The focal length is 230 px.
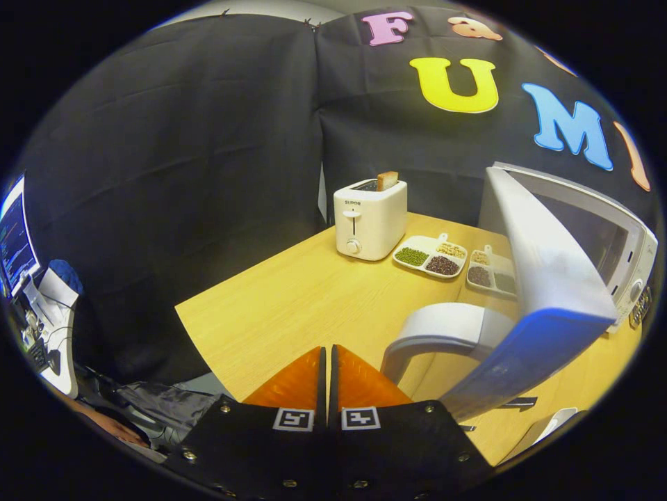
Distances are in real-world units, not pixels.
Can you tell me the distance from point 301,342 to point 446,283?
0.944 feet

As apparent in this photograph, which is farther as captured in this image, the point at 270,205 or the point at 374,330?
the point at 270,205

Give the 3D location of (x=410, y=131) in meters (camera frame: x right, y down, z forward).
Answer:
(0.277, -0.490, 0.680)

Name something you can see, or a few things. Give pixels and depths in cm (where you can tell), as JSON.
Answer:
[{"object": "white microwave", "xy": [603, 236]}, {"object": "lit computer screen", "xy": [14, 243]}, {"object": "white toaster", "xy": [369, 219], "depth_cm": 44.1}, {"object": "pale wooden worktop", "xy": [297, 306], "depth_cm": 37.3}]

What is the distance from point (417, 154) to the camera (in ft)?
2.324

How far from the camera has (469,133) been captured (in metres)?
0.555

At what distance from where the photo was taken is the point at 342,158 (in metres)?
0.908

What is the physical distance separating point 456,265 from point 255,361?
425mm

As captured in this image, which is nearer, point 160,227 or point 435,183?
point 160,227

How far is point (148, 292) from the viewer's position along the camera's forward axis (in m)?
0.573

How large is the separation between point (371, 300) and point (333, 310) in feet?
0.223

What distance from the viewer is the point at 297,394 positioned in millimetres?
82

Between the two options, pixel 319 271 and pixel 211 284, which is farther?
pixel 211 284

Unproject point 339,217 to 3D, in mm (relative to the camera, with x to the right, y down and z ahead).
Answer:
(12, -79, 471)

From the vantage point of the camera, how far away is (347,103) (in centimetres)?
75.7

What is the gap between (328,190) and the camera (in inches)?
40.86

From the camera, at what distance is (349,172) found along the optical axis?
92.0 centimetres

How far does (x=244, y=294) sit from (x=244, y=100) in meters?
0.753
